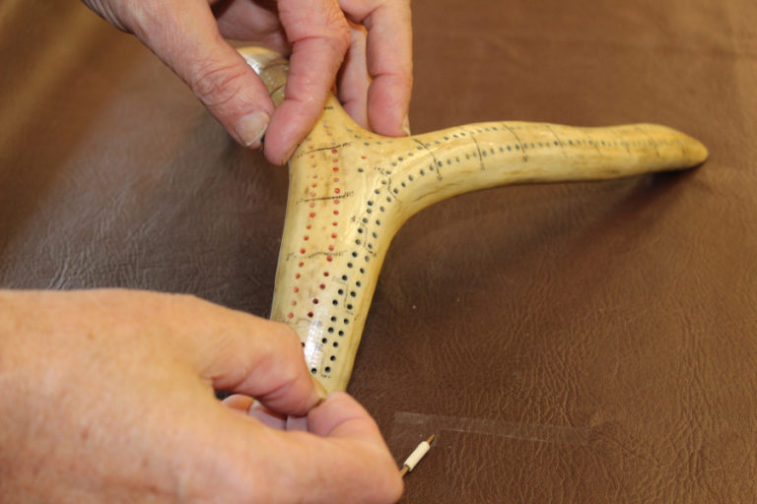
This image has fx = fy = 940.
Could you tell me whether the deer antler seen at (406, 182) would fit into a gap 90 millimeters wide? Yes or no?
no

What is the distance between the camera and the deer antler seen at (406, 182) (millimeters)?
365 millimeters

